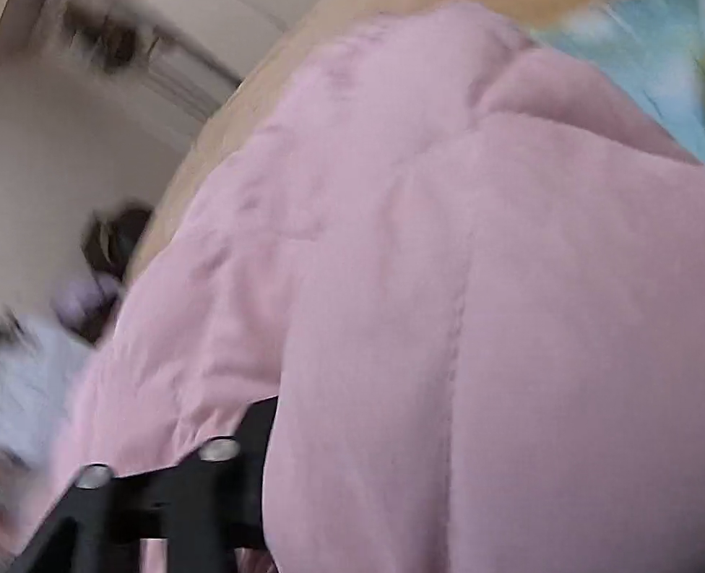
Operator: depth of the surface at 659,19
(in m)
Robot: The surface at 659,19 sits about 0.132 m away.
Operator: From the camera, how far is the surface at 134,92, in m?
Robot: Around 2.797 m.
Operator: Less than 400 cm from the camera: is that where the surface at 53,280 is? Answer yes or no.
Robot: Yes.
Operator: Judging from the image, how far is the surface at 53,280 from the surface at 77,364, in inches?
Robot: Approximately 27.9 in.
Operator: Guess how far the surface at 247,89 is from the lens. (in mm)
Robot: 1132 mm or so.
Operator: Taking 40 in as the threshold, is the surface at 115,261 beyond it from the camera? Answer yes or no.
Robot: Yes.
